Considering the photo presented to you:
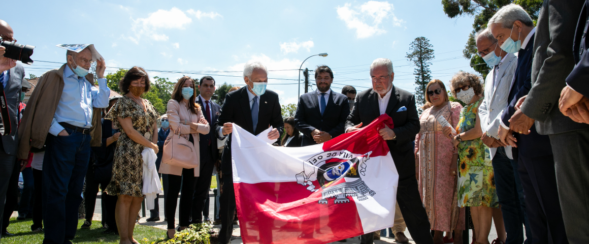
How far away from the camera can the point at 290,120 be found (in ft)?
24.3

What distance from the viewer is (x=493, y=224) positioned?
670 centimetres

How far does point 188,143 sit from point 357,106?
2.22 m

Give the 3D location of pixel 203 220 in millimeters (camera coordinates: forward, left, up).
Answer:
(6613, 1663, -1802)

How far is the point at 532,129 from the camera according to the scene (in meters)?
2.53

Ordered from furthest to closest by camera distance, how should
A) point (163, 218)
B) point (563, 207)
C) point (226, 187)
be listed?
point (163, 218), point (226, 187), point (563, 207)

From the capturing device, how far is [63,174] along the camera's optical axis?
12.8ft

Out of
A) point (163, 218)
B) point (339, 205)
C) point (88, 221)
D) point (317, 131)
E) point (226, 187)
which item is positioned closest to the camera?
point (339, 205)

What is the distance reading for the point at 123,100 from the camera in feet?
15.2

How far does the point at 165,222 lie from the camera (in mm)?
6816

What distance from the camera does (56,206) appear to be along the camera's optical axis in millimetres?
3781

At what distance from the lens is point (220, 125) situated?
4359mm

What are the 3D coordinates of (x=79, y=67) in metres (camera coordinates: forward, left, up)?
(4.16, 2.47, 0.63)

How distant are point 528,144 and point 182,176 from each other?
4101 mm

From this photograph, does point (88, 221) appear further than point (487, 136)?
Yes

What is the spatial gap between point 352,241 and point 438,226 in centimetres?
114

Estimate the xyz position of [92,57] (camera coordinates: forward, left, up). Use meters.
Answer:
(4.34, 2.42, 0.77)

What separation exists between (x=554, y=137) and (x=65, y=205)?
15.6 ft

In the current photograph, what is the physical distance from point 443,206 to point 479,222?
0.50m

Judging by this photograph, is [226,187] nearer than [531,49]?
No

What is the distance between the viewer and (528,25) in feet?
9.77

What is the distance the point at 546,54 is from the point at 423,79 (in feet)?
143

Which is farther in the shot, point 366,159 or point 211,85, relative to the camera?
point 211,85
